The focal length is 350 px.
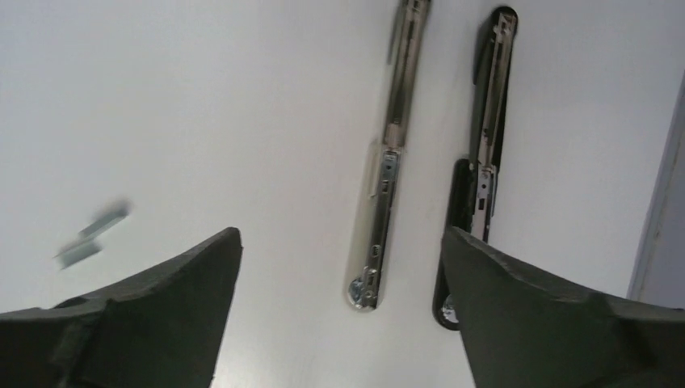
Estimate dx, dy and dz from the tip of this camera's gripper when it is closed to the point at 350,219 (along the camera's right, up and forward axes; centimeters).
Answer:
(0.6, -0.6, 16.9)

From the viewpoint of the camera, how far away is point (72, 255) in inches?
11.88

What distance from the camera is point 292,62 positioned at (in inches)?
12.27

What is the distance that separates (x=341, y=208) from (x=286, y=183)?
0.054 m

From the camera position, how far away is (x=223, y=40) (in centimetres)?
30.7

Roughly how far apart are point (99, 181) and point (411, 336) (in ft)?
1.031

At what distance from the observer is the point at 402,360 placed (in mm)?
324

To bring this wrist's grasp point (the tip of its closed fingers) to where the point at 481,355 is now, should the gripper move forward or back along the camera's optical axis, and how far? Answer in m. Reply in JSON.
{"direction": "back", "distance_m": 0.040}

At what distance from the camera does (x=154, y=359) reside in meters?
0.080

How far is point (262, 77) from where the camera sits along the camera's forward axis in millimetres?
310

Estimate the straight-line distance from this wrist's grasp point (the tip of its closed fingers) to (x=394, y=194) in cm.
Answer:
15.6

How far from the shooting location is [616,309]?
0.212 ft

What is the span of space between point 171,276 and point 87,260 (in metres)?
0.282

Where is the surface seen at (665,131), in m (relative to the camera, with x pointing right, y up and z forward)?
(0.314, 0.062, 0.338)

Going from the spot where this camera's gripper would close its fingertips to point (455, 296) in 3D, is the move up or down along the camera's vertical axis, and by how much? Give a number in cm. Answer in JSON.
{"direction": "down", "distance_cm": 2.2}

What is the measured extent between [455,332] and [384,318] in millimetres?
70

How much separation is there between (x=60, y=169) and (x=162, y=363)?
0.304 metres

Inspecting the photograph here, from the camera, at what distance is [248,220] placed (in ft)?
1.023

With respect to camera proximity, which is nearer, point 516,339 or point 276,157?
point 516,339

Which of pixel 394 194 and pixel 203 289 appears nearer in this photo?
pixel 203 289

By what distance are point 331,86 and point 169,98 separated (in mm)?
144

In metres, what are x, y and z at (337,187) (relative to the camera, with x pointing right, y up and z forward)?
(-0.008, 0.007, 0.317)

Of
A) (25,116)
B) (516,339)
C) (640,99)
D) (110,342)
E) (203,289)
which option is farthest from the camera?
(640,99)

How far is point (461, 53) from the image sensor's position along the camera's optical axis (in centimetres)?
32.2

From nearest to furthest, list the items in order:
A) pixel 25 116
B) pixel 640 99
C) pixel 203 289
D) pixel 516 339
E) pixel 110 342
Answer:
pixel 110 342
pixel 516 339
pixel 203 289
pixel 25 116
pixel 640 99

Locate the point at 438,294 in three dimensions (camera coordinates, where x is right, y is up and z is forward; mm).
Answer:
(85, -93, 320)

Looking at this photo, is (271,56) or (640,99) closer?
(271,56)
